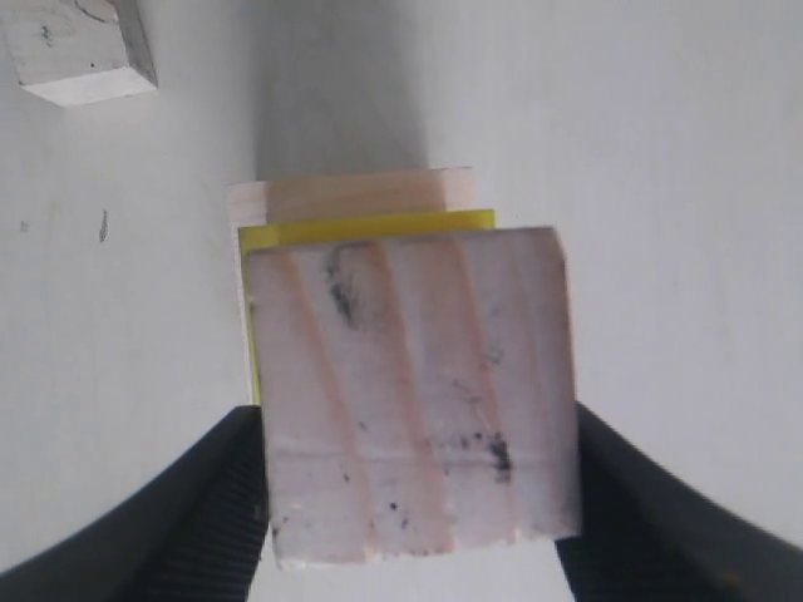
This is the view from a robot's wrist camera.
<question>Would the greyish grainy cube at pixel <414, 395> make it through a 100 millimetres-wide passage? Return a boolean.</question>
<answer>true</answer>
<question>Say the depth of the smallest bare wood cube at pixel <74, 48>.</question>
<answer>The estimated depth of the smallest bare wood cube at pixel <74, 48> from the camera is 241 millimetres.</answer>
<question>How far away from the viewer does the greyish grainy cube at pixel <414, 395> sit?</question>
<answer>The range from the camera to the greyish grainy cube at pixel <414, 395> is 102 millimetres.</answer>
